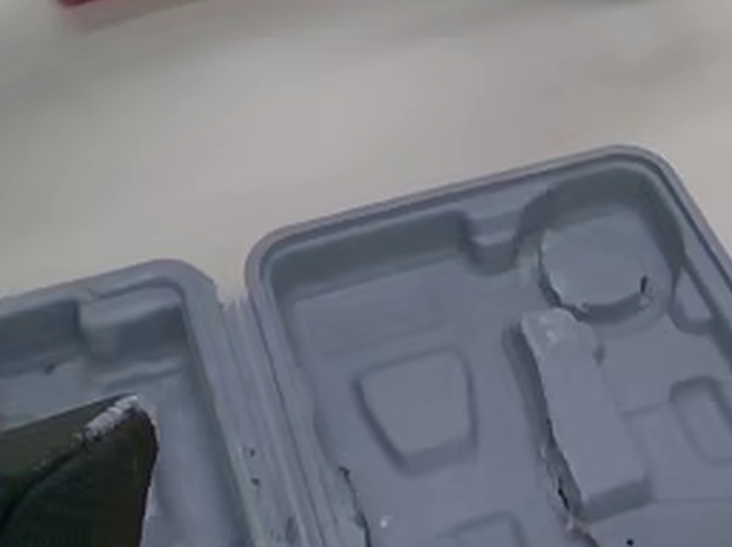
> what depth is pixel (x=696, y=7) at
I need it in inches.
About 14.5 inches.
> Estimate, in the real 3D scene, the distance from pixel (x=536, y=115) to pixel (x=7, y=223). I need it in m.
I'd say 0.159 meters.
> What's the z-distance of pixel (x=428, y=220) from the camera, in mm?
Around 297 millimeters.
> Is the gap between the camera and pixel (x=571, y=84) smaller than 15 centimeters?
no
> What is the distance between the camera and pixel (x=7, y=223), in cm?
I'd say 33.3 centimeters.
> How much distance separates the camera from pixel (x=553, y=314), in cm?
Estimated at 27.5 centimeters.
